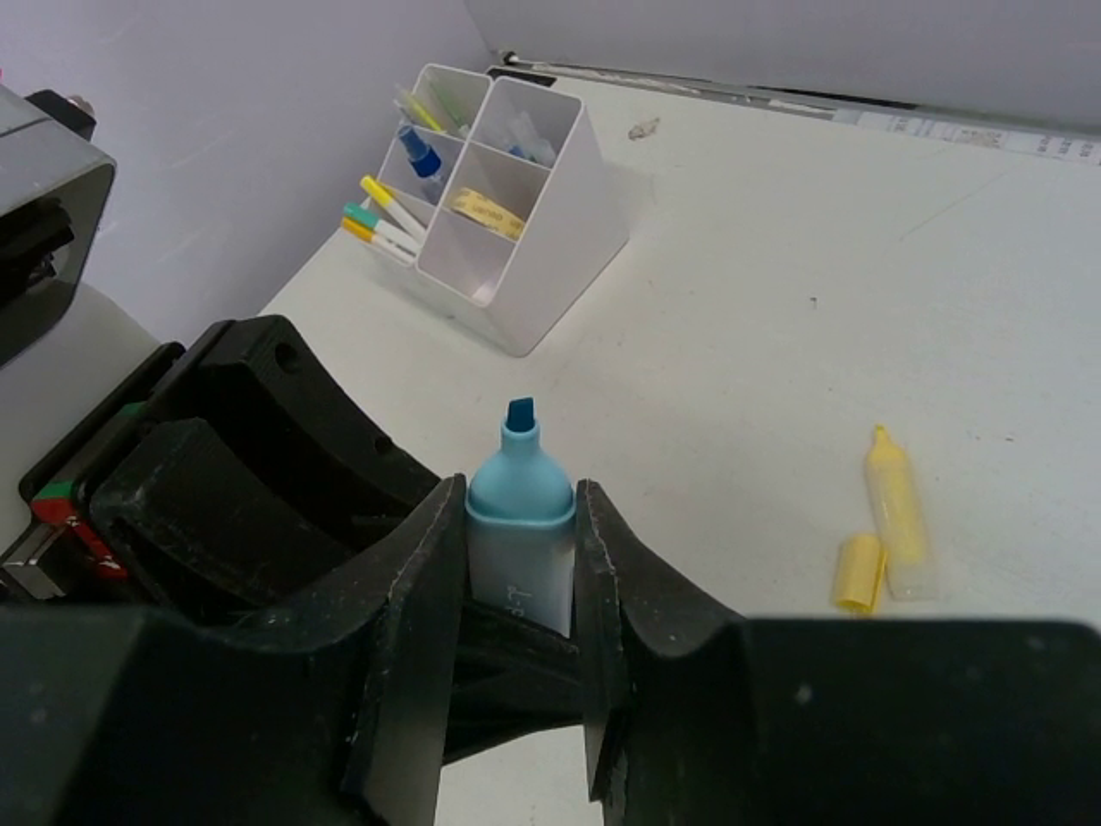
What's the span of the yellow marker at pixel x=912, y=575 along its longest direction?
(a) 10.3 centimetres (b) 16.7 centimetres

a

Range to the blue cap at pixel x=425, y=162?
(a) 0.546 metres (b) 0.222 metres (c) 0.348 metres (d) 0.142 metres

a

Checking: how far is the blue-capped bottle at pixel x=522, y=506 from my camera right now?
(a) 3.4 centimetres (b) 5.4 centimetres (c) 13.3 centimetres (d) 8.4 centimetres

c

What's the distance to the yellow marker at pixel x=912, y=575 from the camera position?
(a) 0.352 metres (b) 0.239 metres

a

